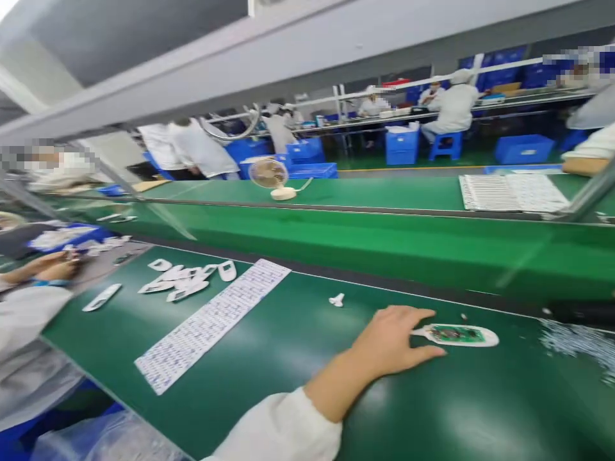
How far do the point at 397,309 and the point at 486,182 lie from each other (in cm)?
75.2

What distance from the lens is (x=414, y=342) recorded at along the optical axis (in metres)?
0.286

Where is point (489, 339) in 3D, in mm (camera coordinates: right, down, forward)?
(281, 223, 270)

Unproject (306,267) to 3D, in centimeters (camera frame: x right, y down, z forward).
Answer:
(0.0, 15.3, 63.8)

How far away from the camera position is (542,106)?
2.084 m

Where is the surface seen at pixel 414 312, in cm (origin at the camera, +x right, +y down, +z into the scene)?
(17.3, 17.5, 29.9)

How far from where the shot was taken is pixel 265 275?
0.535 m

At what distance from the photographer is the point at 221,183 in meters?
1.846

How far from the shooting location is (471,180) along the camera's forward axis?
688 millimetres

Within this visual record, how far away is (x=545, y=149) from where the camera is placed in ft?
6.614

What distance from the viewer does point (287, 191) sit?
94.3 centimetres

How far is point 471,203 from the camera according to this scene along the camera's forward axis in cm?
56.5

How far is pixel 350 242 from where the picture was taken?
2.057ft
